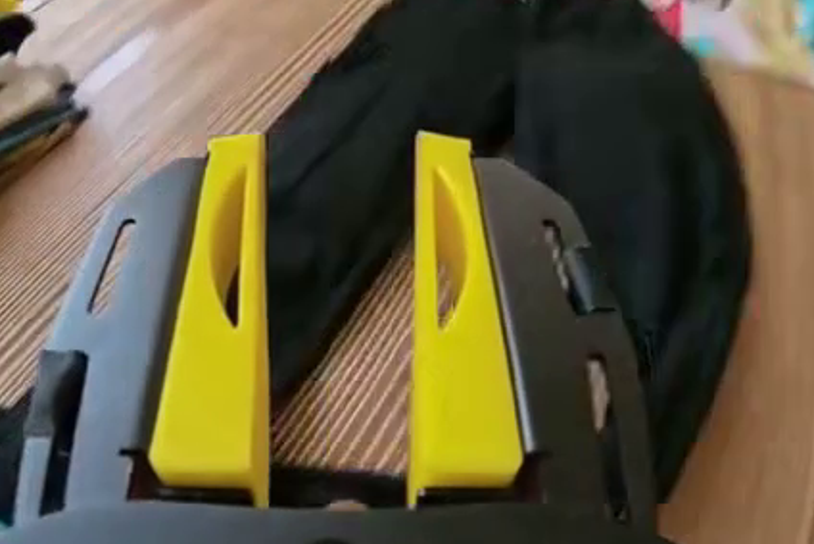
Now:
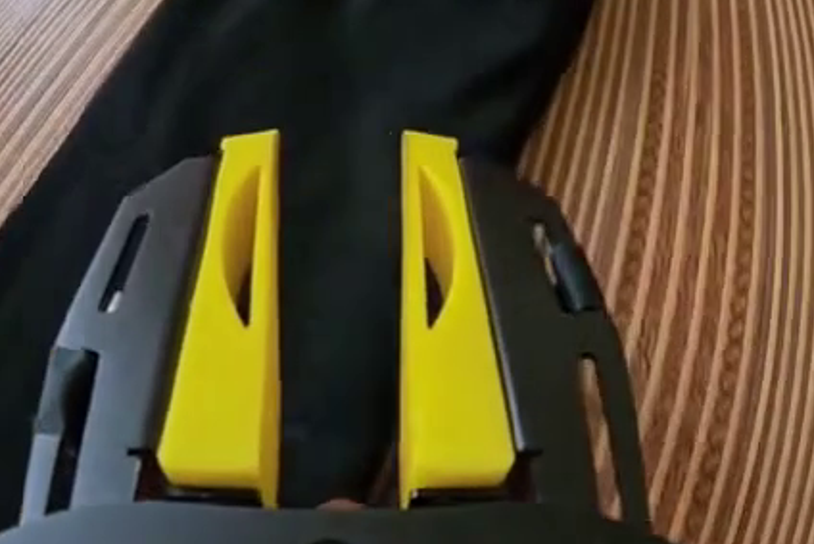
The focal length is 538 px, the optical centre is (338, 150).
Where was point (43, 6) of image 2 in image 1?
[138, 165]
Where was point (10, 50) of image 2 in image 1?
[115, 189]
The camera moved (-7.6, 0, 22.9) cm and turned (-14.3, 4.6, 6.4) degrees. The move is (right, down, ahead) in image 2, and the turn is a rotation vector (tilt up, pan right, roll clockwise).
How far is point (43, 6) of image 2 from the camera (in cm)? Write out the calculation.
Match in image 1: (138, 165)
Lens distortion: too large to triangulate
Depth by eye ≈ 33.7 cm
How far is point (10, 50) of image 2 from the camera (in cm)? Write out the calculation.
Match in image 1: (115, 189)
Lens distortion: too large to triangulate
Depth by eye ≈ 32.0 cm
